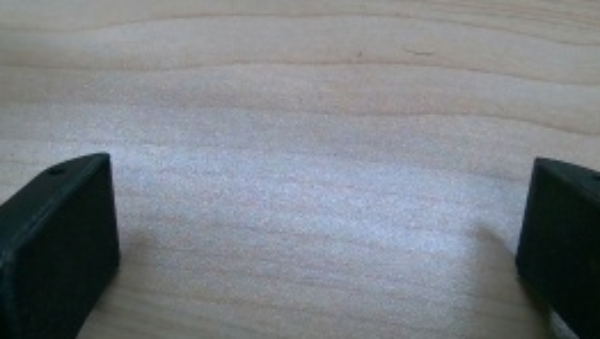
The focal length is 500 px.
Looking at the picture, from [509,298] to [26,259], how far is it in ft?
0.283

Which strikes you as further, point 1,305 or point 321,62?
point 321,62

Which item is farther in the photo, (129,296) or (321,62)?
(321,62)

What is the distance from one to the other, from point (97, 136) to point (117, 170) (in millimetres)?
10

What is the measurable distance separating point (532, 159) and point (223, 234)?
0.233 feet

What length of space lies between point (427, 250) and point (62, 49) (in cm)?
10.0

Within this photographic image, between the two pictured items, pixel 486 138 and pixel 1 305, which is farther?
pixel 486 138

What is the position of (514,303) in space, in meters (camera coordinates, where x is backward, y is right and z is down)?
(-0.100, 0.042, 0.026)

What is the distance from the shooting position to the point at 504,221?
0.354 ft

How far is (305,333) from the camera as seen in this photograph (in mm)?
96

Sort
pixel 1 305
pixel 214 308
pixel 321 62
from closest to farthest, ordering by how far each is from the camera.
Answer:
pixel 1 305 → pixel 214 308 → pixel 321 62

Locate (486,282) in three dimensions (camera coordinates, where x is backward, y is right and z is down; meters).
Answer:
(-0.102, 0.037, 0.022)

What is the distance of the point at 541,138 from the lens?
0.117 metres

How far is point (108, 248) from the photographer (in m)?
0.087

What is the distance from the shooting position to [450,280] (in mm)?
102

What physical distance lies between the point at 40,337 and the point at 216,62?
0.078 meters

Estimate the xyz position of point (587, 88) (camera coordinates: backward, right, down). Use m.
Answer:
(-0.124, 0.070, -0.020)

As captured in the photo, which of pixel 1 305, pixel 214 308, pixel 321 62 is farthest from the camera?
pixel 321 62

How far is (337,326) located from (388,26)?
7.7 centimetres

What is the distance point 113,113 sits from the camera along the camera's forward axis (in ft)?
0.377

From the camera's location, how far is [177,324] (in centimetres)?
9.5

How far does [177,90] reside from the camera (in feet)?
0.388

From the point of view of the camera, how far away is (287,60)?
4.87 inches
